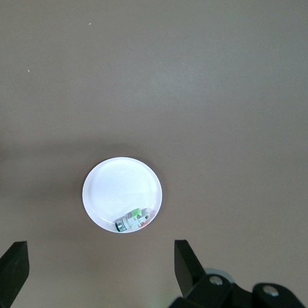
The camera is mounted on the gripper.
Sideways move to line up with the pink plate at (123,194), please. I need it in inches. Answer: 1.1 inches right
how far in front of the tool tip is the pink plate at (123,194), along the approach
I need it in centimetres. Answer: around 41.7 centimetres
